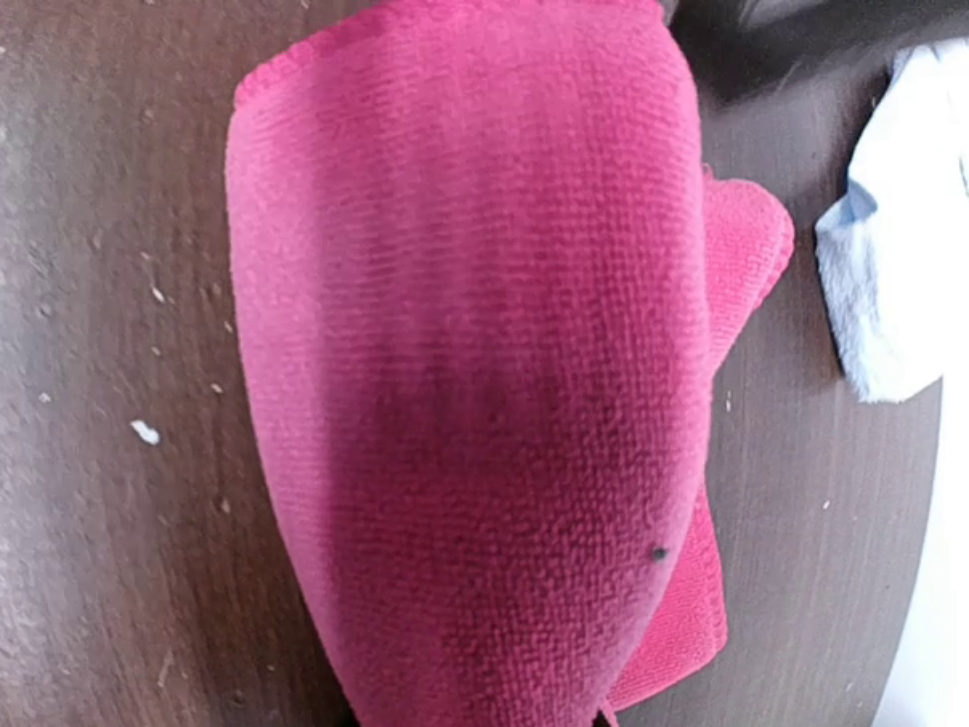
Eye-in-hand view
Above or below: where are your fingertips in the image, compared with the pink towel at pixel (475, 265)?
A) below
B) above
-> A
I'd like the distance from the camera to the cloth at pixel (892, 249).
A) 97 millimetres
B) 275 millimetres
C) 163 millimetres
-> C
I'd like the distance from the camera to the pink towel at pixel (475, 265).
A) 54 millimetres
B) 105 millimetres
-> A
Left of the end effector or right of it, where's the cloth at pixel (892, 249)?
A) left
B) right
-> B
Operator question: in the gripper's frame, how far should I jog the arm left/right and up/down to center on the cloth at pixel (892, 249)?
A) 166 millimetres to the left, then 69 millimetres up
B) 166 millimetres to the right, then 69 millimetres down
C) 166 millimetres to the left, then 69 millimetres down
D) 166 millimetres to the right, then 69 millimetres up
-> D
